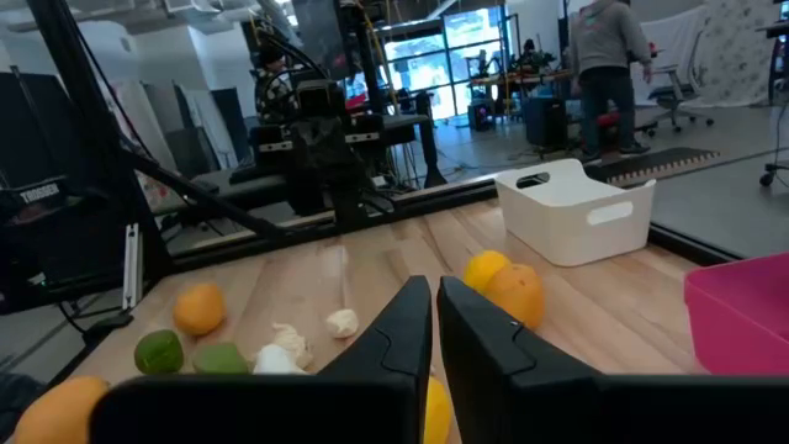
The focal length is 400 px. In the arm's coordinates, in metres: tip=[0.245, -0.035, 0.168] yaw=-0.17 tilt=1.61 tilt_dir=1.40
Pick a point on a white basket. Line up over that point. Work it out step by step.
White basket: at (580, 217)
Where the gripper would land: below the picture
Gap right in the picture ≈ 0.172 m
Gap up in the picture ≈ 0.332 m
Picture right, in the arm's axes = (cos(yaw), sin(yaw)) = (cos(-0.17), sin(-0.17)) = (0.986, -0.169)
Picture up, in the arm's axes = (-sin(yaw), cos(yaw)) = (0.169, 0.986)
Move = gap right × picture right + gap up × picture up = 0.172 × (0.986, -0.169) + 0.332 × (0.169, 0.986) = (0.226, 0.298) m
Target = tip + move = (0.245, -0.035) + (0.226, 0.298) = (0.471, 0.263) m
Length of the move = √(0.226² + 0.298²) = 0.374 m
Lined up already (within 0.02 m)? 0.374 ≥ 0.02, so no
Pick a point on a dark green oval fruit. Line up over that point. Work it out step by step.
Dark green oval fruit: at (160, 350)
Where the gripper would land: below the picture
Gap right in the picture ≈ -0.292 m
Gap up in the picture ≈ 0.247 m
Picture right, in the arm's axes = (cos(yaw), sin(yaw)) = (cos(-0.17), sin(-0.17)) = (0.986, -0.169)
Picture up, in the arm's axes = (-sin(yaw), cos(yaw)) = (0.169, 0.986)
Move = gap right × picture right + gap up × picture up = -0.292 × (0.986, -0.169) + 0.247 × (0.169, 0.986) = (-0.246, 0.293) m
Target = tip + move = (0.245, -0.035) + (-0.246, 0.293) = (-0.001, 0.258) m
Length of the move = √((-0.246)² + 0.293²) = 0.383 m
Lined up already (within 0.02 m)? 0.383 ≥ 0.02, so no
